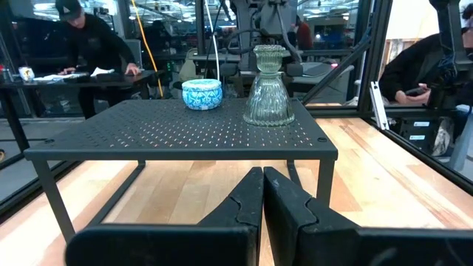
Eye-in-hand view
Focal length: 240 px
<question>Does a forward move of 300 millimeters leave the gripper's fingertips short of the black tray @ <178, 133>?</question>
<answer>nope</answer>
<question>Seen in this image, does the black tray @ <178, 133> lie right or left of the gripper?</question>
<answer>left</answer>
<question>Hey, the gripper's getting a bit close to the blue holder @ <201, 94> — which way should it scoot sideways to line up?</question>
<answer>left</answer>
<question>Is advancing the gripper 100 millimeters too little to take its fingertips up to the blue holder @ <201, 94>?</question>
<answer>yep</answer>
